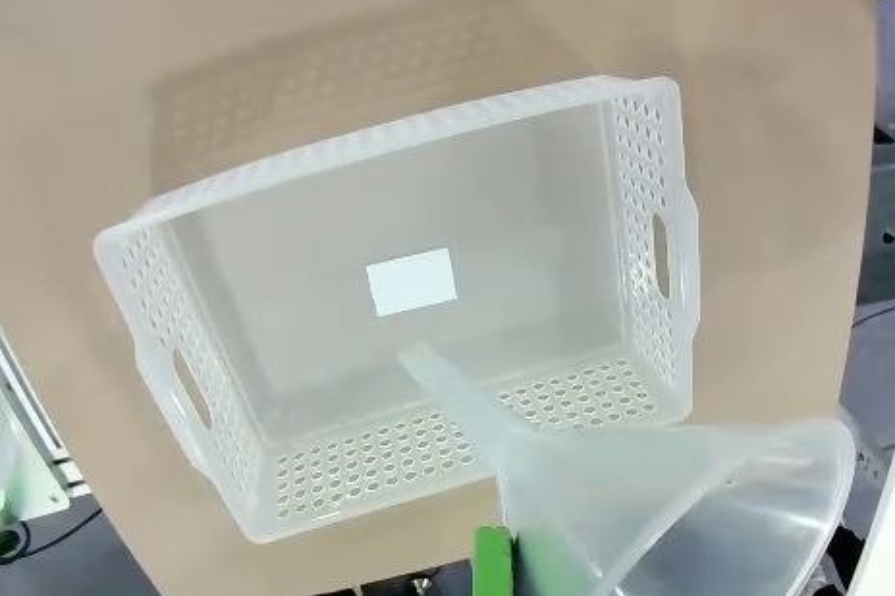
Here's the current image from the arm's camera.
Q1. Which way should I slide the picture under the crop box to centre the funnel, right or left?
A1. left

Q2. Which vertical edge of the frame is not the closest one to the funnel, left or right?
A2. left

